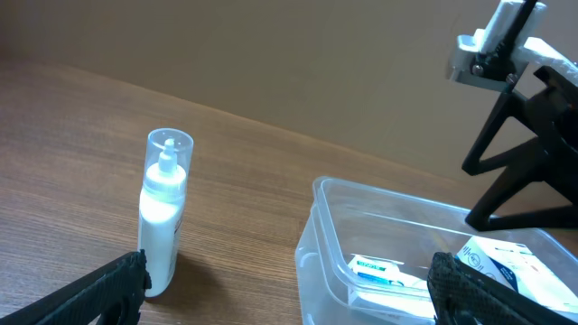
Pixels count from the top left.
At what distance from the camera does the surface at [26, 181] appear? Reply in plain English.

The surface at [26, 181] has a depth from the camera of 29.7 cm.

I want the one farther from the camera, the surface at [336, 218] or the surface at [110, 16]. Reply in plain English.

Of the surface at [336, 218] and the surface at [110, 16], the one with the larger depth is the surface at [110, 16].

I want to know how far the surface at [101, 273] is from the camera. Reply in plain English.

The image puts the surface at [101, 273] at a depth of 7.5 cm.

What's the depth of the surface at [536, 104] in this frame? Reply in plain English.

The depth of the surface at [536, 104] is 18.5 cm.

